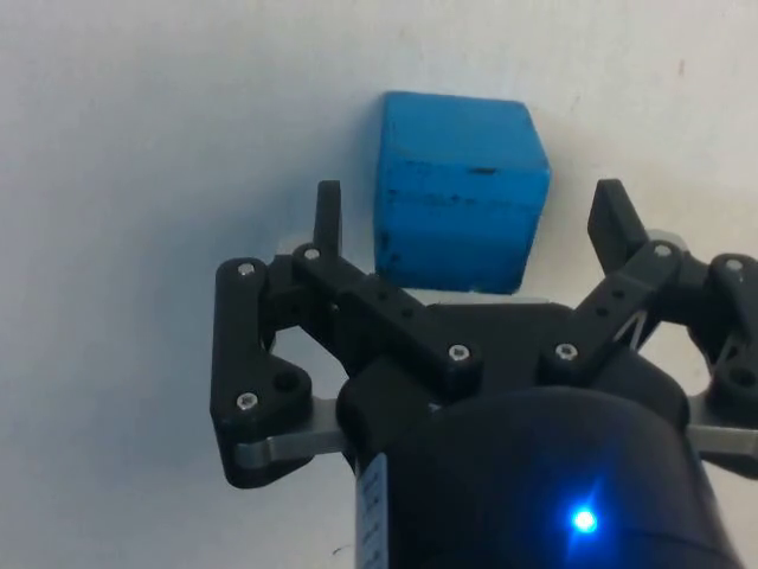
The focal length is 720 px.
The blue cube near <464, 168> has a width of 50 millimeters.
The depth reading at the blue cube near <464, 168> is 211 millimeters.
